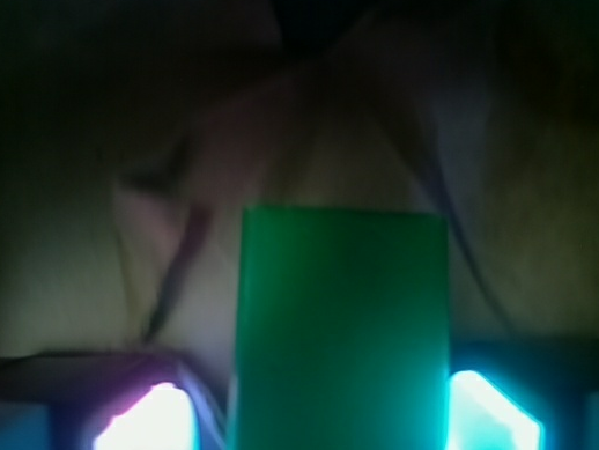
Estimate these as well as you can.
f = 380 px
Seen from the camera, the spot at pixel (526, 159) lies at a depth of 7.4 centimeters.
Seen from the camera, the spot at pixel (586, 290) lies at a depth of 7.1 centimeters.
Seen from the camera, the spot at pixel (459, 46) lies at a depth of 7.6 centimeters.
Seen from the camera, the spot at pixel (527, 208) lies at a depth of 7.2 centimeters.
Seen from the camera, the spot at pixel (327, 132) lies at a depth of 7.3 centimeters.
